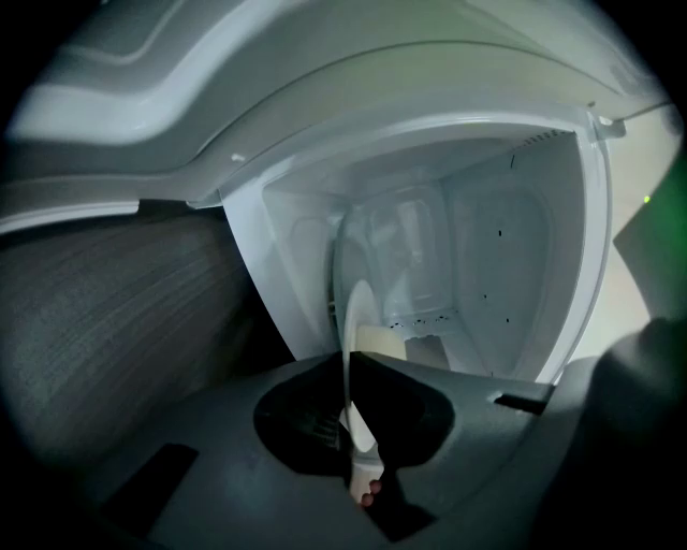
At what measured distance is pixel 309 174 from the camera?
78 mm

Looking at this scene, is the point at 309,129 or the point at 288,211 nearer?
the point at 309,129

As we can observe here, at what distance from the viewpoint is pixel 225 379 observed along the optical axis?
8.0cm

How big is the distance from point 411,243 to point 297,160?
0.990 ft

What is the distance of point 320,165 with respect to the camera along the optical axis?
0.231 feet

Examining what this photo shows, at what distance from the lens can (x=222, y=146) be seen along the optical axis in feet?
0.127

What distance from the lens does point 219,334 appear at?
80 millimetres

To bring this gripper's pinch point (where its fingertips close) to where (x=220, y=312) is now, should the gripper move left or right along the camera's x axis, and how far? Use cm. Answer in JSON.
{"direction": "left", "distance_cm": 8.3}

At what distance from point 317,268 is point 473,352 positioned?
29.2cm

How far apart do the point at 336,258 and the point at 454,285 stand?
284 mm

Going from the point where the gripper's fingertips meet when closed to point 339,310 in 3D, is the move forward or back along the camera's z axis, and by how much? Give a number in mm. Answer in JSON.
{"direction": "forward", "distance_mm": 30}

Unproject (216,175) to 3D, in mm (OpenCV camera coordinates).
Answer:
(-55, -42, 53)

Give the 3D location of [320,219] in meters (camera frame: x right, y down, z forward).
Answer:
(-0.022, -0.048, 0.141)

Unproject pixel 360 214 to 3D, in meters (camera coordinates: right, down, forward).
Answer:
(0.030, -0.111, 0.299)

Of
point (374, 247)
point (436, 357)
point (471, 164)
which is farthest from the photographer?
point (374, 247)

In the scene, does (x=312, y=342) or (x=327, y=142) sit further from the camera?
(x=312, y=342)

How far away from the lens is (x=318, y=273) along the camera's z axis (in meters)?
0.123

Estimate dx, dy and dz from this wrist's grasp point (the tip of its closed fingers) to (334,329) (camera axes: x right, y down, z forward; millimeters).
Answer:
(-17, -2, 32)

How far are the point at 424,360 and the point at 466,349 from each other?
78 millimetres

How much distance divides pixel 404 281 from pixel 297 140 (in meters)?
0.347

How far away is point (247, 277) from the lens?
0.348ft

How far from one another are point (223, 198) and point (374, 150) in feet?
0.274

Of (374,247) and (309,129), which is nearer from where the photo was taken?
(309,129)

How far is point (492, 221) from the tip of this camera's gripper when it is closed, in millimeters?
212

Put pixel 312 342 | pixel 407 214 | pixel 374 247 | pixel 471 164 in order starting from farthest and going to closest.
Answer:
pixel 374 247
pixel 407 214
pixel 471 164
pixel 312 342

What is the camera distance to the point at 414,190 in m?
0.270

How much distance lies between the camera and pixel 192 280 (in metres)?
0.070
